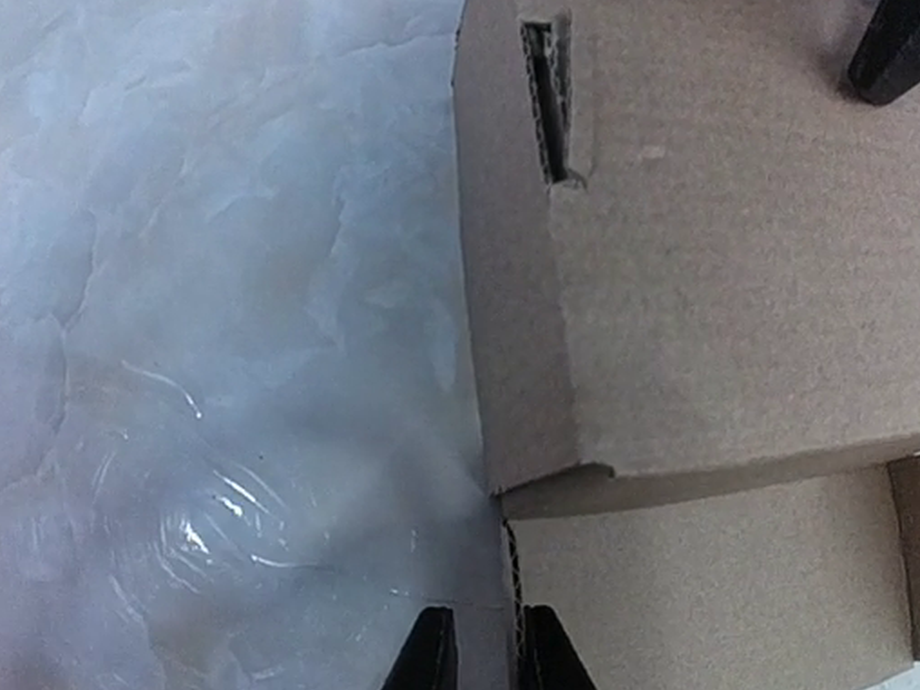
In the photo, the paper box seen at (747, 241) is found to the right of the gripper.
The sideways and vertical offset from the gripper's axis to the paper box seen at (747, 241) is 1.4 in right and 2.4 in up.
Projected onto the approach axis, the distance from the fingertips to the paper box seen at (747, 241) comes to 0.6 in.
